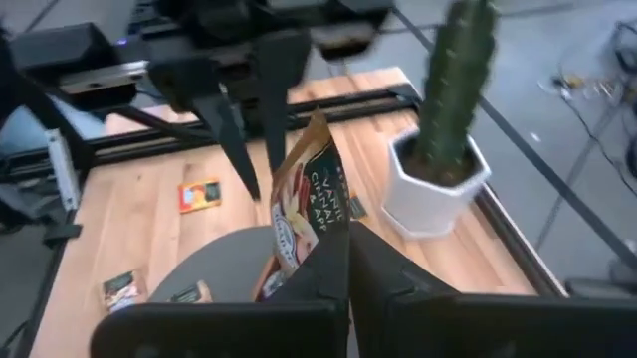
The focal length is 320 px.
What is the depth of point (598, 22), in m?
2.733
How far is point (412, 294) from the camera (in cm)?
6.0
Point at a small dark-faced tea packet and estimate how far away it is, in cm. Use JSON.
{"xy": [122, 289], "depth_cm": 49.2}
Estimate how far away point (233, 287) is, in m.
0.492
